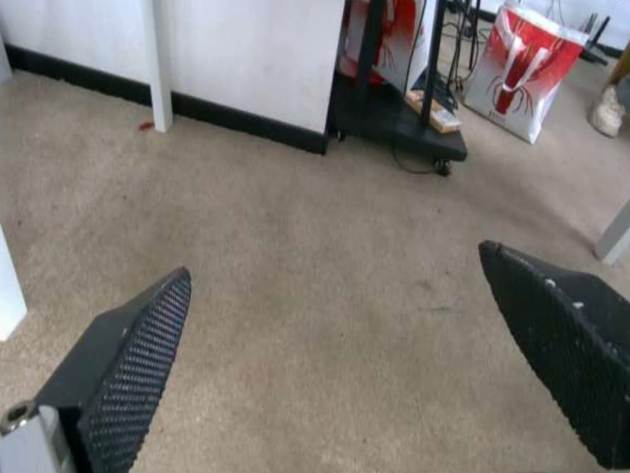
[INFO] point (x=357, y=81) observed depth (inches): 39.2
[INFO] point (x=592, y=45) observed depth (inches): 103.2
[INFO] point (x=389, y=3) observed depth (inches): 38.1
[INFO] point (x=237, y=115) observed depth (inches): 37.5
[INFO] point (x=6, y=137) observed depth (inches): 30.4
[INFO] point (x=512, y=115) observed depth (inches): 52.8
